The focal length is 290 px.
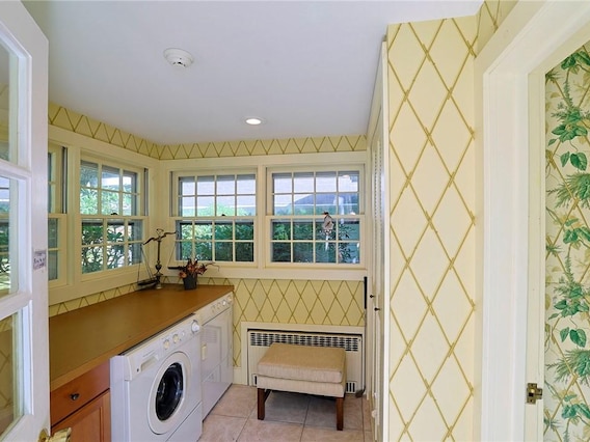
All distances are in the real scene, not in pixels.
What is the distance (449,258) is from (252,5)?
1.14 m

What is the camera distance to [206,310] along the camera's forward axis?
2229 millimetres

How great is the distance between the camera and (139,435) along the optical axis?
1.49 m

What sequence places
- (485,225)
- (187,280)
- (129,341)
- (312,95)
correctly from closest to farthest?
1. (485,225)
2. (129,341)
3. (312,95)
4. (187,280)

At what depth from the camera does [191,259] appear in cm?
285

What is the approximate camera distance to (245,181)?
9.47 ft

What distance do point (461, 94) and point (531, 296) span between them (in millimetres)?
739

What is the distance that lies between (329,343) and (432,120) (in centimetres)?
213

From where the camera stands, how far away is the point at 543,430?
3.54ft

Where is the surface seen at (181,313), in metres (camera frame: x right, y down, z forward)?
(-0.73, 0.60, 1.90)

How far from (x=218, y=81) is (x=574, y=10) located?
1405 millimetres

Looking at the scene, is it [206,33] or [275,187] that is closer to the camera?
[206,33]

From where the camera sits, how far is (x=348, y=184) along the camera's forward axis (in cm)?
272

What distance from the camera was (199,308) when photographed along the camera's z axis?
214 cm

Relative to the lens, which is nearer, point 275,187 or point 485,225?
point 485,225

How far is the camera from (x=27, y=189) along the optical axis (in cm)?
74

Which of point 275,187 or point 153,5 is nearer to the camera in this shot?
point 153,5

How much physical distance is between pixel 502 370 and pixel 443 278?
336 millimetres

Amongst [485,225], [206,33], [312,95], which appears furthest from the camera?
[312,95]

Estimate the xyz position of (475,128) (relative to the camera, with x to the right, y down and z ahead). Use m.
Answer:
(0.65, -0.33, 1.04)

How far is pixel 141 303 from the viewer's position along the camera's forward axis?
2.19 metres

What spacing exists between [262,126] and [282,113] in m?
0.31

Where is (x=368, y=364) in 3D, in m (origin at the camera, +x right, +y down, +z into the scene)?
(0.62, 1.21, 2.46)
